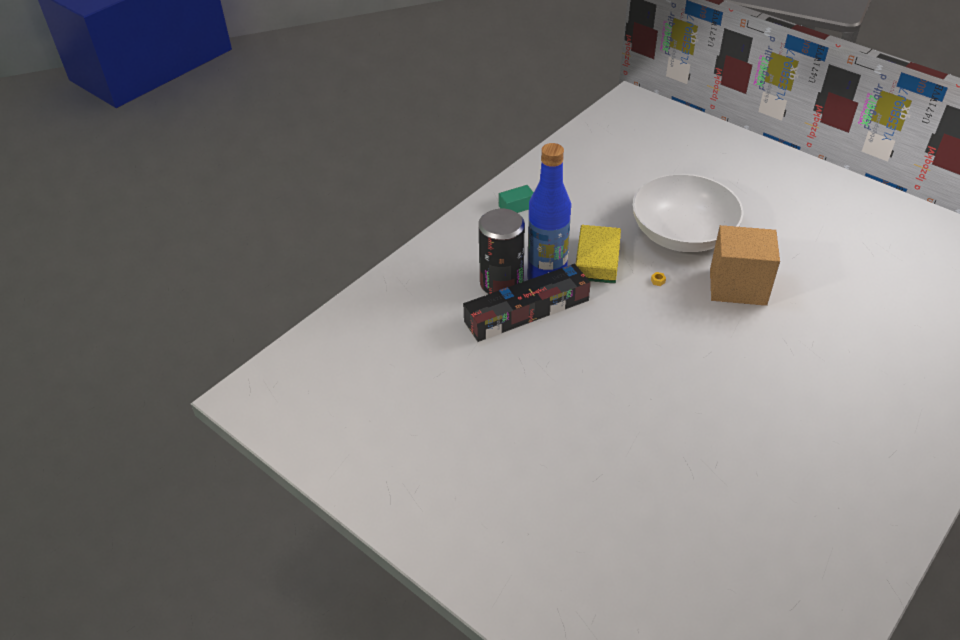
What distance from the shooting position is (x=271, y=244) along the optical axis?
2.782 metres

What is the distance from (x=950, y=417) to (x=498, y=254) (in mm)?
633

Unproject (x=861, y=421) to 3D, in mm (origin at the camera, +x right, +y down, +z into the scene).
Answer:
(495, 132, 1177)

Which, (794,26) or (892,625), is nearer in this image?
(892,625)

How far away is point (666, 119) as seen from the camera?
5.465 ft

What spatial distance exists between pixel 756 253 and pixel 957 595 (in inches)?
45.12

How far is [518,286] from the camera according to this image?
1.308m

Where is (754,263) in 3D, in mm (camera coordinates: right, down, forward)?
(385, -79, 1273)

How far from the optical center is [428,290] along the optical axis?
1.363m

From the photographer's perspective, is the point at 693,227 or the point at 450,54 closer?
the point at 693,227

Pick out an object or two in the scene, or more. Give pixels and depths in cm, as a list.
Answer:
- block [515,199]: 146.5 cm
- box [744,265]: 127.8 cm

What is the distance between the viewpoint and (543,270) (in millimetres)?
1333

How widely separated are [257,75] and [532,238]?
2493mm

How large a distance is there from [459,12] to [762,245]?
2807mm

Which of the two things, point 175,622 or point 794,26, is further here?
point 175,622

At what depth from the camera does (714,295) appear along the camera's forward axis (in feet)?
4.352

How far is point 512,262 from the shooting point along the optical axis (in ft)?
4.260

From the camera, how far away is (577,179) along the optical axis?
1545mm
